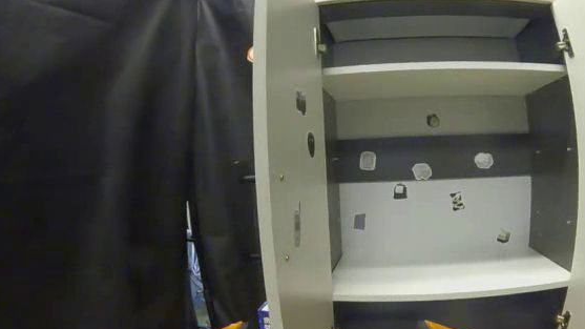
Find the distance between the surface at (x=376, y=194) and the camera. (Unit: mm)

The camera is 772 millimeters from the surface at (x=376, y=194).

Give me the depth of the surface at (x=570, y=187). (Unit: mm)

Depth: 452 millimeters.

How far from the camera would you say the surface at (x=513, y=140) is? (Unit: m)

Approximately 0.677 meters.

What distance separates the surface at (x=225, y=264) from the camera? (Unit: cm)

Depth: 92.3 centimeters.

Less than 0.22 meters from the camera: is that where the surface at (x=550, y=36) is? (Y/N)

N

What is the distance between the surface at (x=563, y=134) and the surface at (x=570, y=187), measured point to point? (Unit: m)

About 0.118 meters.

